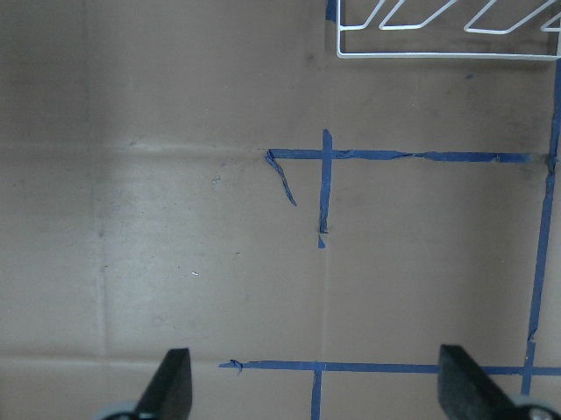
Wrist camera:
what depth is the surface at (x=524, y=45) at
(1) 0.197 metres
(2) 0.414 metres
2
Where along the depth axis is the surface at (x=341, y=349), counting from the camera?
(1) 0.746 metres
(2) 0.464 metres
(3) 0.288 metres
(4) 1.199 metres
2
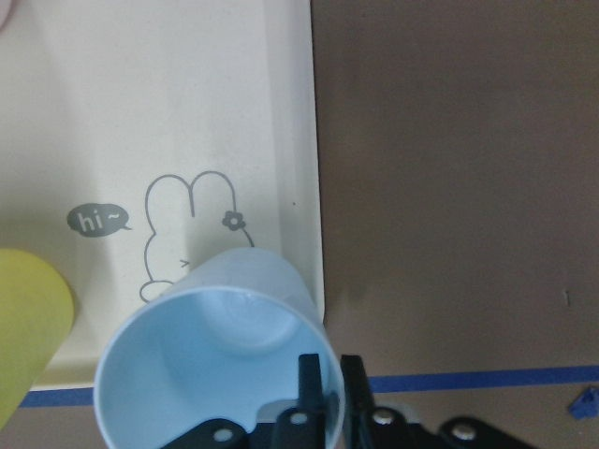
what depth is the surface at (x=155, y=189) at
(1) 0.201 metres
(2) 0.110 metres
1
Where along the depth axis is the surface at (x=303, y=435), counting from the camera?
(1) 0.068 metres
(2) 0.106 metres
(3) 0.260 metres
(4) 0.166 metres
2
